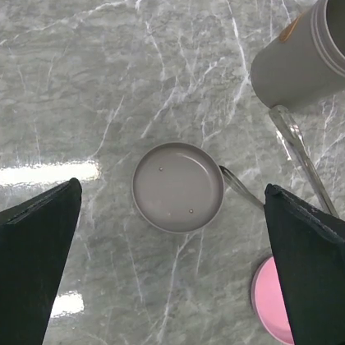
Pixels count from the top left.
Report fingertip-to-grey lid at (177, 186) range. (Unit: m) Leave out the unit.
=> 0.26
